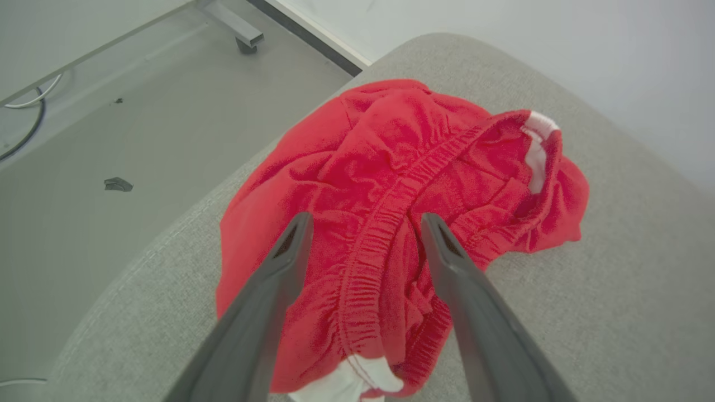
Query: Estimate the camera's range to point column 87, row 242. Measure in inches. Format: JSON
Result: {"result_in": 17.5}
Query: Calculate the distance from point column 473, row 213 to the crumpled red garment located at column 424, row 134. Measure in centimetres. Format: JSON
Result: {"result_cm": 5.0}
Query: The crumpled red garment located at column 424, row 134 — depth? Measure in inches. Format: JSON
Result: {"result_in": 5.9}
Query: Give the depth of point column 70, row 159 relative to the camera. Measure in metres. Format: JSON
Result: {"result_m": 0.502}
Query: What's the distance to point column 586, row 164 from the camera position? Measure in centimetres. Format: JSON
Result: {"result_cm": 21.7}
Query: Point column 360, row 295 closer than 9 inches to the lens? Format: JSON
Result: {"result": true}
